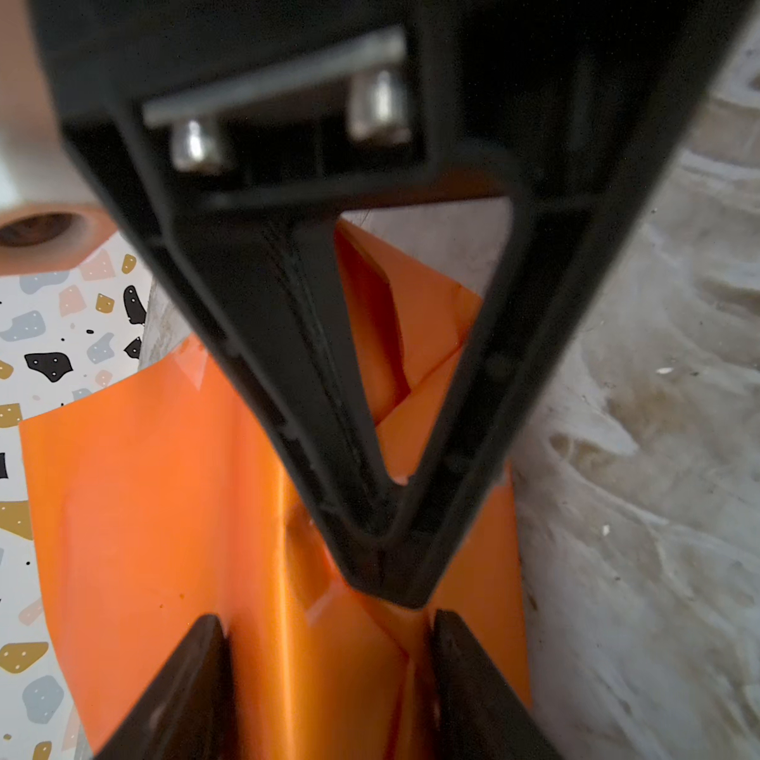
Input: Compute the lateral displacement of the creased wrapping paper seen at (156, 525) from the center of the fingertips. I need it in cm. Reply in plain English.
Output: The side-to-side move that centers the gripper on the creased wrapping paper seen at (156, 525) is 5.2 cm to the left.
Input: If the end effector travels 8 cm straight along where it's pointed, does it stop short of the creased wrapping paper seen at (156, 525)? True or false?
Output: False
